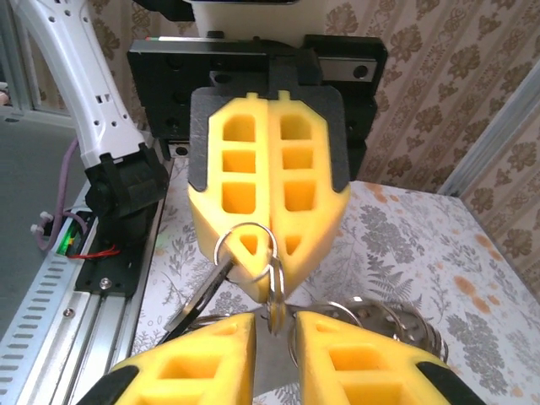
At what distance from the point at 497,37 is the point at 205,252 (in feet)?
2.59

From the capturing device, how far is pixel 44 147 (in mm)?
579

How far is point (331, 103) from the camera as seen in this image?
0.373 ft

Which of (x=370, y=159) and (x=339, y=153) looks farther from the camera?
(x=370, y=159)

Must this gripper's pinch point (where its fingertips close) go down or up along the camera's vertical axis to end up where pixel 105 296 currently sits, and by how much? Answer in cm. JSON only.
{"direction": "down", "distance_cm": 8.3}

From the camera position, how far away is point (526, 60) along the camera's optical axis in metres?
0.68

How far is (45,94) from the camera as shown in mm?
646

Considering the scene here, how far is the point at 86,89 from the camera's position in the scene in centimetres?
35.6

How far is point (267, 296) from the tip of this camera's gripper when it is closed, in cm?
0.9

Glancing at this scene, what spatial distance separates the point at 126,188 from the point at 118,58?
369 mm

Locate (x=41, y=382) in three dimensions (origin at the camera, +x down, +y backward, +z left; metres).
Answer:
(0.182, -0.328, 0.232)

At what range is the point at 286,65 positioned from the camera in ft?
0.39

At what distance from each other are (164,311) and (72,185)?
278 mm

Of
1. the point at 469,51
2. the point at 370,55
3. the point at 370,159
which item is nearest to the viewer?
the point at 370,55

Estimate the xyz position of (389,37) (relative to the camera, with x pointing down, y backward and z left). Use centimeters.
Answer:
(-31.9, -63.2, -22.6)

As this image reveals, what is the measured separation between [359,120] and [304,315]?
0.10 meters

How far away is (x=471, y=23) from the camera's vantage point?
2.051 feet

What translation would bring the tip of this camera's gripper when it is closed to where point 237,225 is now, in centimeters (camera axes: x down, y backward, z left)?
(-2.9, -0.3, 1.1)

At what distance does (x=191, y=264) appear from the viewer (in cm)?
47.8

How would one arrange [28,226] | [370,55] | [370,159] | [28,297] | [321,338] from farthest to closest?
[370,159] → [28,226] → [28,297] → [370,55] → [321,338]

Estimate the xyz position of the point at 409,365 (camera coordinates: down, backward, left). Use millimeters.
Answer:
(31, -62, -26)

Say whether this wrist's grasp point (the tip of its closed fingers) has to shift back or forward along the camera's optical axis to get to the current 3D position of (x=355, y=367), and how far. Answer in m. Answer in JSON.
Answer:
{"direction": "back", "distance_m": 0.020}

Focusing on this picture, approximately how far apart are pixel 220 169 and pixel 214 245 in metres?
0.02

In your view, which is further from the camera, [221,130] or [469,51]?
[469,51]

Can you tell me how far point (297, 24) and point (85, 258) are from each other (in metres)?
0.42

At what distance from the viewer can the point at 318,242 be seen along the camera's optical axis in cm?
9.9

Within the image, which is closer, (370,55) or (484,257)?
(370,55)
